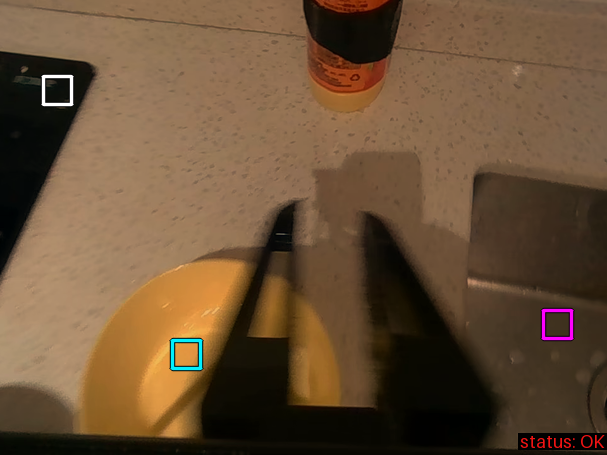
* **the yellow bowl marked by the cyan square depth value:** 21.9 cm.
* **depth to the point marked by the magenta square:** 23.8 cm.
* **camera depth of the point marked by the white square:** 30.4 cm.
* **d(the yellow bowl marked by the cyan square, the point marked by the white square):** 23.0 cm.
